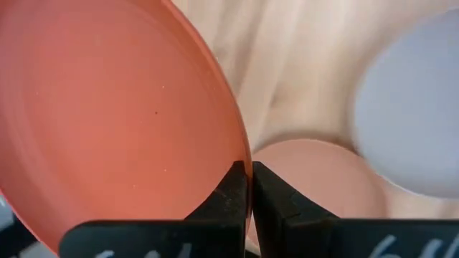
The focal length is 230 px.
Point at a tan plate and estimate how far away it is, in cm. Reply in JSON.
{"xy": [315, 187], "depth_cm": 30.9}
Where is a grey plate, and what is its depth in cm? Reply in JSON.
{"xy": [412, 107], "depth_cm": 25.1}
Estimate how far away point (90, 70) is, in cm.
13.6
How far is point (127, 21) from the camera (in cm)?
11.4
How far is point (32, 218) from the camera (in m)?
0.169
